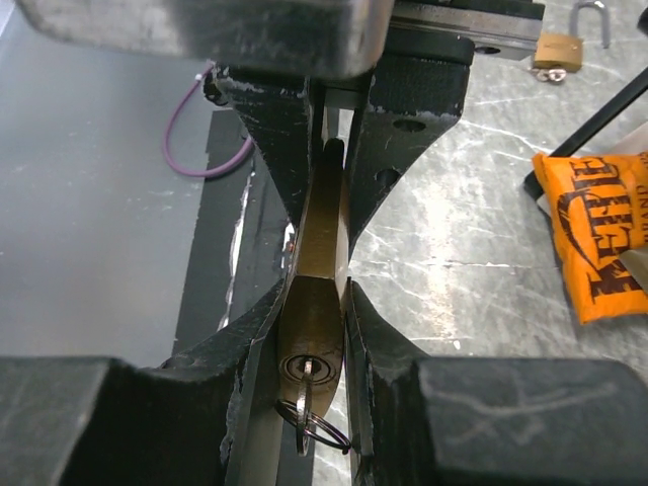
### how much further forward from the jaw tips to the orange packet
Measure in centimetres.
~15.6 cm

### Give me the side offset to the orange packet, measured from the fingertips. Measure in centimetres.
Right 24.7 cm

